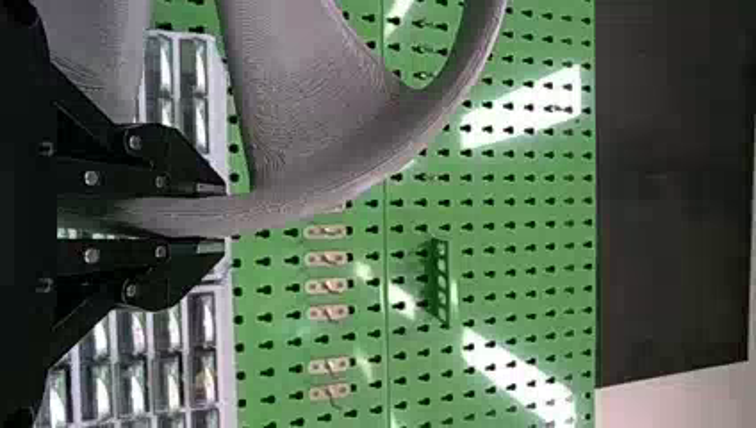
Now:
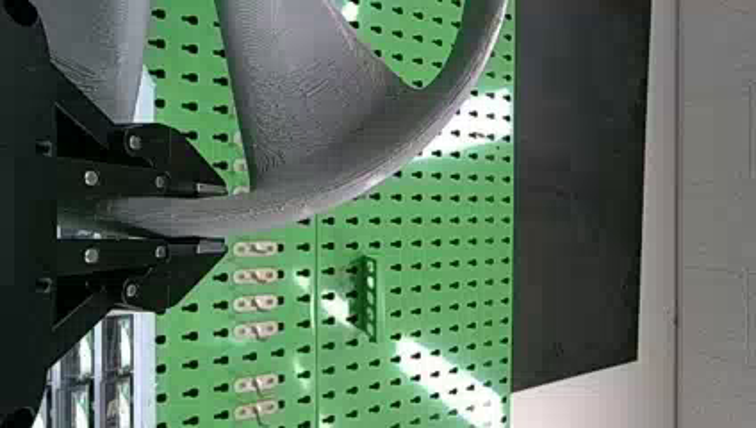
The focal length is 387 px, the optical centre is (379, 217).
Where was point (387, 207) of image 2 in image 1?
[457, 188]
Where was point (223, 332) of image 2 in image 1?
[296, 314]
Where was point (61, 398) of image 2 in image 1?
[156, 368]
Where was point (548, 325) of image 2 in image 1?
[636, 316]
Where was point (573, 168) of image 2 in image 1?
[664, 142]
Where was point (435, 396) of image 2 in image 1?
[512, 388]
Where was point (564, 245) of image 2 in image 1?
[654, 228]
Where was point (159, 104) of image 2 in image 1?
[231, 91]
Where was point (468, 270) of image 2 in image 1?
[545, 254]
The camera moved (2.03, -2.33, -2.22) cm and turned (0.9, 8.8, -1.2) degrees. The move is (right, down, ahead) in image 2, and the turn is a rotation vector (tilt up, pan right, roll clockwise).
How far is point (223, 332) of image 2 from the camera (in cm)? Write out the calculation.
Same point in image 1: (296, 314)
Lens distortion: small
Without the rotation = (296, 314) rotated by (-0.9, -8.8, 1.2) degrees = (228, 323)
Parallax in y = 323 - 332 = -9 px, too small to triangulate
Depth by eye: about 69.4 cm
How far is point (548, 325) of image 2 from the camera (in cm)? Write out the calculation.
Same point in image 1: (636, 316)
Lens distortion: small
Without the rotation = (636, 316) rotated by (-0.9, -8.8, 1.2) degrees = (557, 318)
Parallax in x = 557 - 548 = 9 px, too small to triangulate
Depth by eye: about 108.0 cm
